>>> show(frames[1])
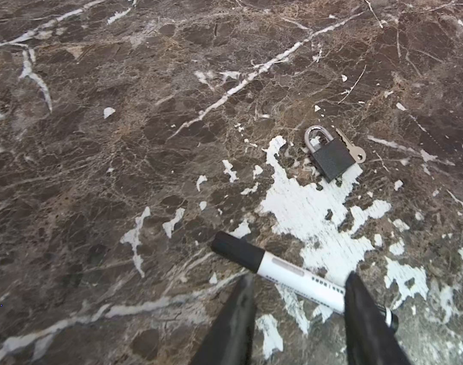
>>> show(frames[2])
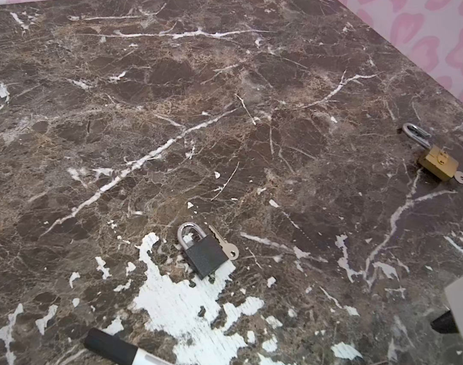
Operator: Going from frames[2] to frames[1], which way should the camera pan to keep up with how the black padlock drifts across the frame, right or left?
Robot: right
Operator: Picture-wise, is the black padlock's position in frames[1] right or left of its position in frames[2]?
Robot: right
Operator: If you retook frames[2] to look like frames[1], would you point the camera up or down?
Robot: down
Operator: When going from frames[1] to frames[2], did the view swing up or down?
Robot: up
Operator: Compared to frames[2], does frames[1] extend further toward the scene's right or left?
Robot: left
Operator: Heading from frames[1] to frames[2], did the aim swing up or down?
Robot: up
